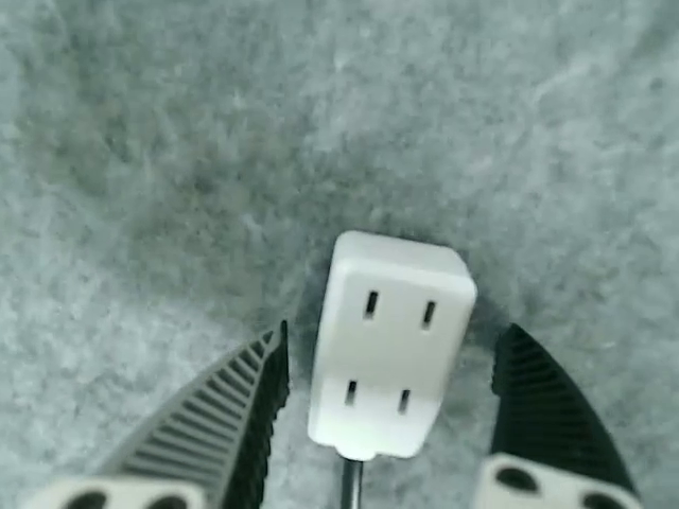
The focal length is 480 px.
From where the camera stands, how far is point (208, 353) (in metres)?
0.129

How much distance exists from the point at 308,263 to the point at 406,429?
4.6 cm

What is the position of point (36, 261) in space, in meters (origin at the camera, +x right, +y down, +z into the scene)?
(-0.075, 0.001, 0.120)

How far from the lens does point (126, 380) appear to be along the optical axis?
134 mm

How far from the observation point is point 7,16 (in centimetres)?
9.7

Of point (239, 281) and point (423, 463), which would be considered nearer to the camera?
point (239, 281)

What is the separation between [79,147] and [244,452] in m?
0.075

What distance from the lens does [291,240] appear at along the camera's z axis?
11.4 centimetres

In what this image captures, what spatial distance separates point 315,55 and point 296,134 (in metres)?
0.016

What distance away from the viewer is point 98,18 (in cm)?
9.7

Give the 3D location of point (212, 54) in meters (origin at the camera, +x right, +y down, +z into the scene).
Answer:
(-0.025, -0.041, 0.098)

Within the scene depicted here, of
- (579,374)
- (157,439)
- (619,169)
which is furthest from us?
(579,374)

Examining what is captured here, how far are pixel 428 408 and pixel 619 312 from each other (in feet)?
0.175

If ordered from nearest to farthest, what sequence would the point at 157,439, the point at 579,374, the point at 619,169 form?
the point at 157,439 < the point at 619,169 < the point at 579,374

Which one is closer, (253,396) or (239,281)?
(253,396)

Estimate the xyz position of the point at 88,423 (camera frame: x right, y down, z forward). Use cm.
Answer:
(-7.3, 4.9, 14.1)

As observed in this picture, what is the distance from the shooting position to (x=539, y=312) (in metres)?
0.119

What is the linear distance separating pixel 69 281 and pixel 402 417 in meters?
0.089

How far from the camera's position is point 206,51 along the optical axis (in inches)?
3.86

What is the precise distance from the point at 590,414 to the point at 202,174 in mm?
93

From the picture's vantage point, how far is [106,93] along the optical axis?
0.103 m

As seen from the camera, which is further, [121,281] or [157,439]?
[121,281]

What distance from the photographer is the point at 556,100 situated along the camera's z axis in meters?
0.099
